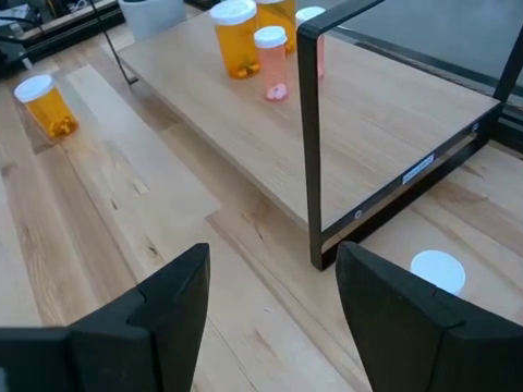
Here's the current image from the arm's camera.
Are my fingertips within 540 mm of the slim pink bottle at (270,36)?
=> Yes.
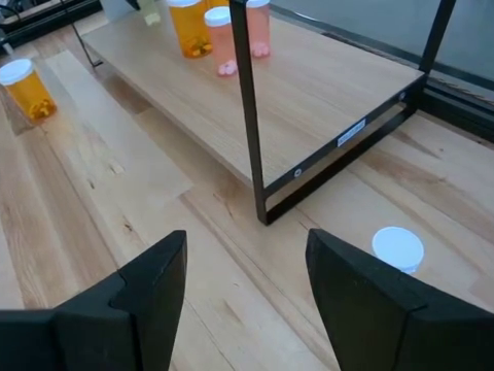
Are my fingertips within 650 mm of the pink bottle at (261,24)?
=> Yes.
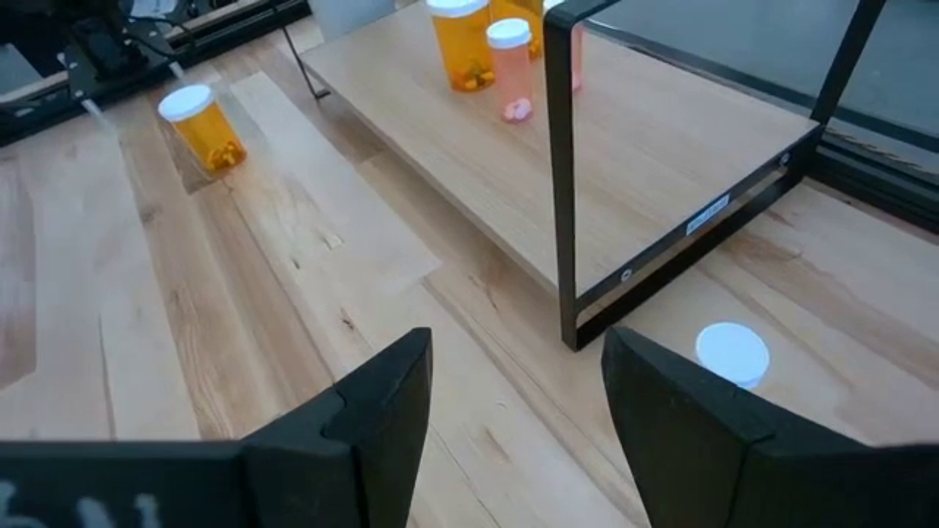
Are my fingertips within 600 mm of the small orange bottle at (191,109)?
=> Yes.
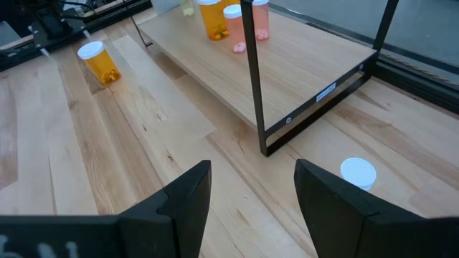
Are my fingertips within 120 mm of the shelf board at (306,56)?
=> No.
